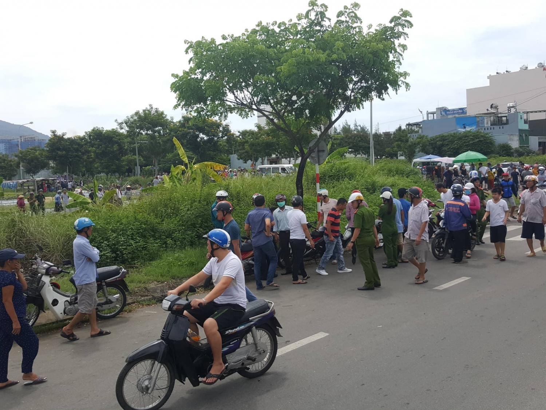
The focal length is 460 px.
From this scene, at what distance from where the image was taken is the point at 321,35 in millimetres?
12680

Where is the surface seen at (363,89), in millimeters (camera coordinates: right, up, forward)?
(2582, 3280, 13008)

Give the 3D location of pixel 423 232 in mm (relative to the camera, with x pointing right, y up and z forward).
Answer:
(2799, -509, 8531)

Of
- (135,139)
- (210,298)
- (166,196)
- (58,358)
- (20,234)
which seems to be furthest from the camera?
(135,139)

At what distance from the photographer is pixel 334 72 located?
11.5m

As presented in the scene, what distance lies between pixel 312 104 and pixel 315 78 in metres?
1.08

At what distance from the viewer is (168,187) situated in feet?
43.8

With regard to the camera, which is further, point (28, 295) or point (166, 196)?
point (166, 196)

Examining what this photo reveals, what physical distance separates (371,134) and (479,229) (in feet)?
79.1

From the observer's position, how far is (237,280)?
4.58m

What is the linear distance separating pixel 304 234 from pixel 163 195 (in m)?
5.05

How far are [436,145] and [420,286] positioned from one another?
51368mm

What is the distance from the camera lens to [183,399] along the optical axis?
4.41 metres

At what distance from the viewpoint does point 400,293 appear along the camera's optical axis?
26.0ft

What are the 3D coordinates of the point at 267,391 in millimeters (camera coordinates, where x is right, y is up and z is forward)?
(-52, -1839, 4516)

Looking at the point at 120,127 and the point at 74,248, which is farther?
the point at 120,127

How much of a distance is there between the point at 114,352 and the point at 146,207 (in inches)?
253

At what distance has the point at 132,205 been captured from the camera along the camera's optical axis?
12.1 m

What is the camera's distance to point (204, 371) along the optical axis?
4398mm

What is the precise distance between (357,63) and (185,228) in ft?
20.6

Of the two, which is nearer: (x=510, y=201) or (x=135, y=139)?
(x=510, y=201)

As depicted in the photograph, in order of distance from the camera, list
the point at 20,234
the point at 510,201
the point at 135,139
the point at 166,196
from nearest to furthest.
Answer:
the point at 20,234 → the point at 166,196 → the point at 510,201 → the point at 135,139

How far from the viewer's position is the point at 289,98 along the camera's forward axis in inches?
511
